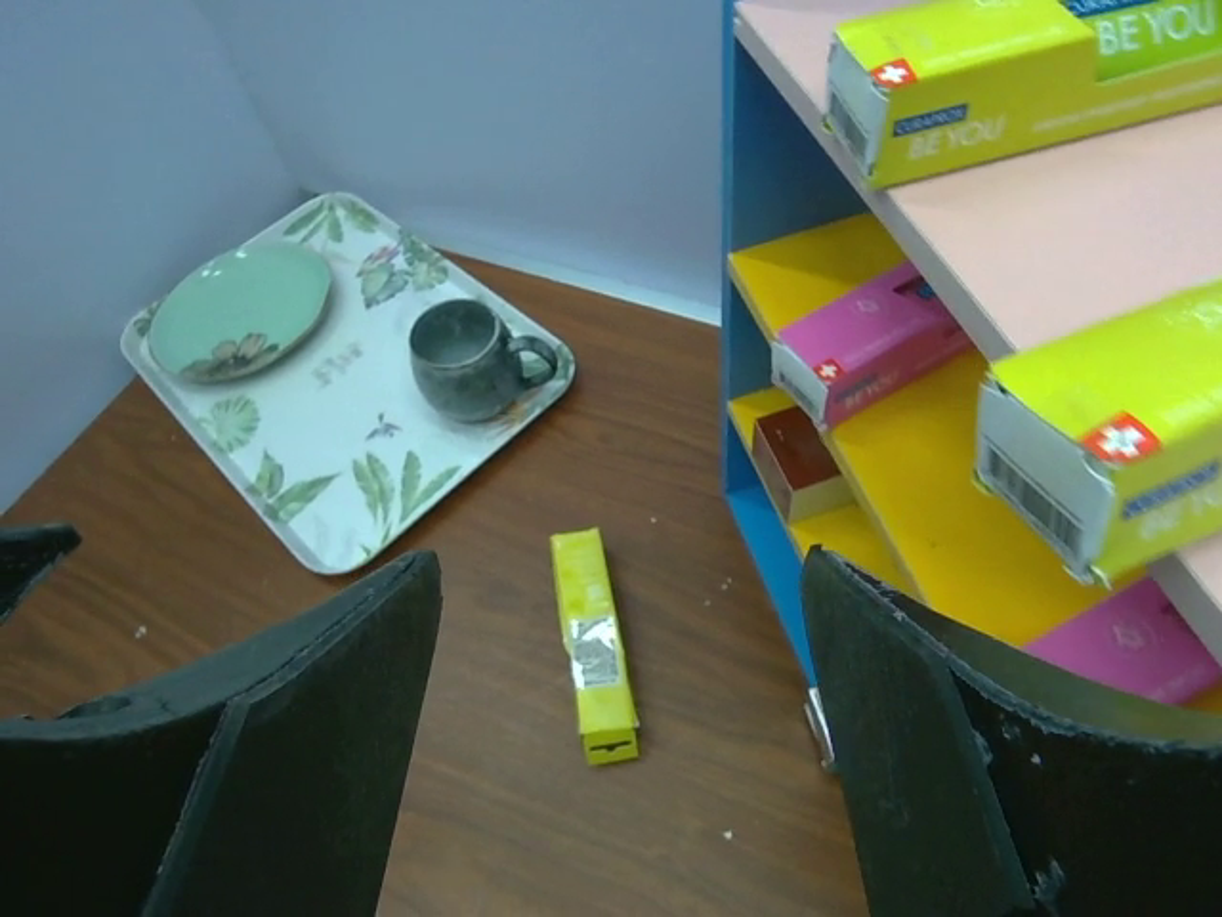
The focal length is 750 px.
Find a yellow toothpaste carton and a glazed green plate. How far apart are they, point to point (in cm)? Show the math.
Yellow toothpaste carton: pixel (1100, 419), depth ≈ 13.4 cm
Glazed green plate: pixel (252, 304), depth ≈ 80.2 cm
Offset in the image plane ≈ 51.6 cm
Depth offset = 80.2 − 13.4 = 66.8 cm
Total distance = √(offset in the image plane² + depth offset²) = √(51.6² + 66.8²) = 84.4 cm
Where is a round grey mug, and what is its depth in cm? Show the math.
Position in the image: (468, 371)
Edge pixels: (413, 328), (520, 394)
Span in pixels = √((520 − 413)² + (394 − 328)²) = 126 px
Real span ≈ 10.9 cm
Distance from the camera = focal length × real span / span in pixels = 750 × 10.9 / 126 = 64.9 cm
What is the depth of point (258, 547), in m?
0.660
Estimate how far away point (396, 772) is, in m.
0.120
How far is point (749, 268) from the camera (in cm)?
39.5
